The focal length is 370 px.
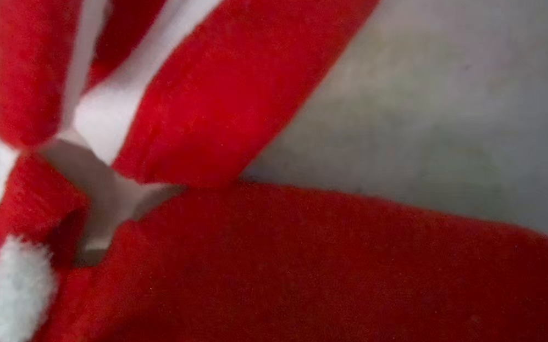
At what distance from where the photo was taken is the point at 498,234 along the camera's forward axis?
95mm

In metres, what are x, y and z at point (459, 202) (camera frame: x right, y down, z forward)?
(0.044, 0.007, 0.101)

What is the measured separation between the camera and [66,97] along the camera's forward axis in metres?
0.056

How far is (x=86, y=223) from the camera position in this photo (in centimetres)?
9.0

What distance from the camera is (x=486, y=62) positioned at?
0.319 feet

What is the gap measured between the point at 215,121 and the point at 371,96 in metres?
0.041

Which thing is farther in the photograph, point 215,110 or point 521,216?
point 521,216

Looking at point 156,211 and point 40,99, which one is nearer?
point 40,99

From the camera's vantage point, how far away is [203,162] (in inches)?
3.23

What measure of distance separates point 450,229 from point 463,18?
0.045 metres

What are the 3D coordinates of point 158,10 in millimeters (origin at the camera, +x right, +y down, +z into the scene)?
(-25, -31, 75)

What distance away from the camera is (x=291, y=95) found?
0.255ft

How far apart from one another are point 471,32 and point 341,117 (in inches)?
1.33

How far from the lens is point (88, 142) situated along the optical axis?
88mm

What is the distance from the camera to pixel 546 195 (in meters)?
0.103

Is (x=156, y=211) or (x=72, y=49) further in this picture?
(x=156, y=211)

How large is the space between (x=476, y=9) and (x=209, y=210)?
0.246 feet

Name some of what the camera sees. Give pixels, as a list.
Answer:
- plain red sock (388, 314)
